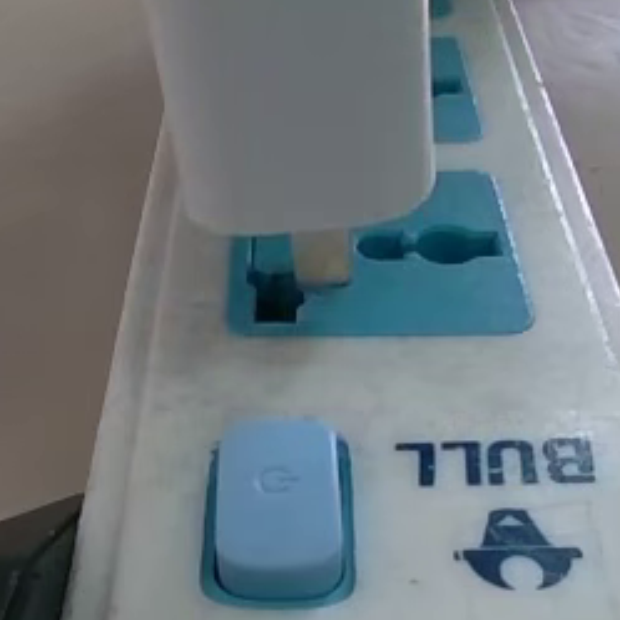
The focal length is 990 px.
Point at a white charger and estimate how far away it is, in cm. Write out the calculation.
Location: (285, 28)
Opposite edges: (155, 49), (429, 43)
Size in pixels = sqrt((429 - 155)^2 + (49 - 43)^2) = 274 px
Real size: about 2.2 cm
Depth = focal length * real size / size in pixels = 990 * 2.2 / 274 = 7.9 cm
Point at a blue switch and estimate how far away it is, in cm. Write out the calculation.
Location: (277, 506)
Opposite edges: (212, 510), (342, 510)
Size in pixels = 342 - 212 = 130 px
Real size: about 1.1 cm
Depth = focal length * real size / size in pixels = 990 * 1.1 / 130 = 8.4 cm
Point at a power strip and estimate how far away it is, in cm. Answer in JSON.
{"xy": [481, 526], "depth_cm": 8.8}
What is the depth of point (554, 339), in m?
0.105
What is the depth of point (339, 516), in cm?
8.5
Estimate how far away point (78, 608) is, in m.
0.083
